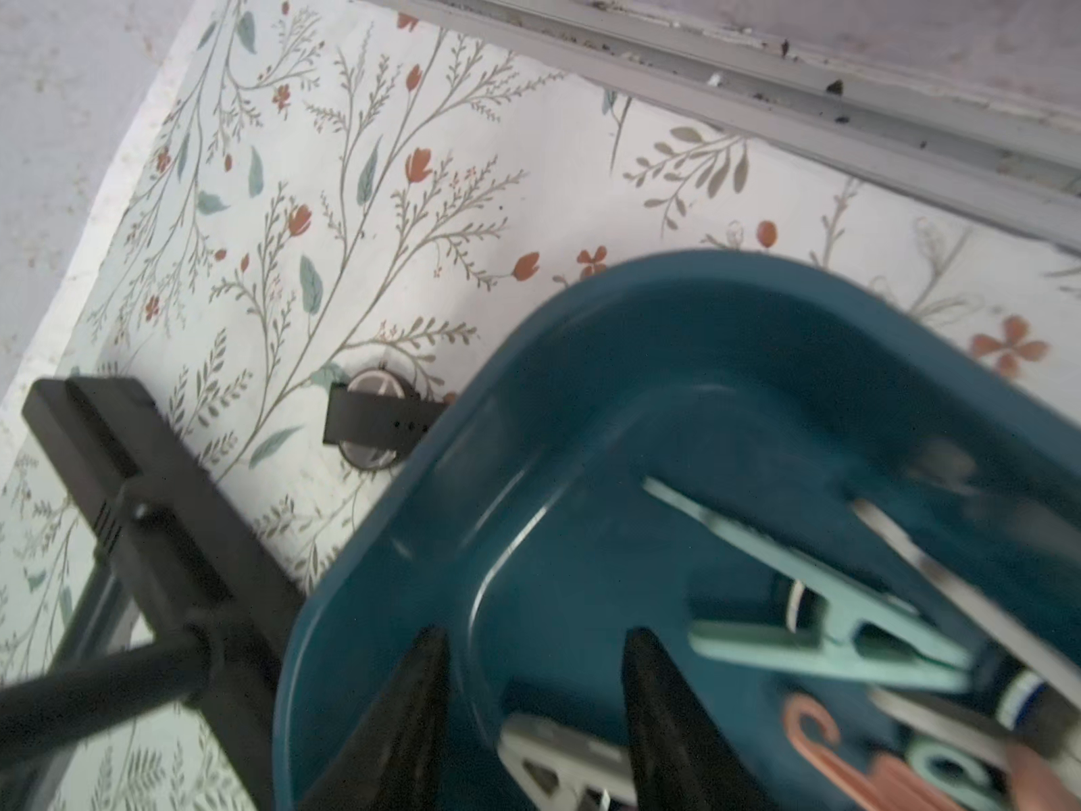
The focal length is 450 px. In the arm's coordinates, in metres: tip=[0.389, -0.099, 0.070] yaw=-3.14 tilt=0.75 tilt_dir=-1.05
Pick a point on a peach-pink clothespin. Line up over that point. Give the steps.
Peach-pink clothespin: at (886, 781)
Going straight down, the gripper lands at: (608, 600)
Gap right in the image ~ 0.068 m
Gap up in the image ~ -0.032 m
Image right, in the arm's axes = (cos(yaw), sin(yaw)) = (cos(-3.14), sin(-3.14)) = (-1.000, -0.002)
Image up, in the arm's axes = (-sin(yaw), cos(yaw)) = (0.002, -1.000)
Move = gap right * image right + gap up * image up = 0.068 * (-1.000, -0.002) + (-0.032) * (0.002, -1.000) = (-0.068, 0.032) m
Target = tip + move = (0.389, -0.099) + (-0.068, 0.032) = (0.321, -0.067) m
Length of the move = sqrt((-0.068)**2 + 0.032**2) = 0.075 m
Lined up before the move (within 0.02 m)? 0.075 >= 0.02, so no
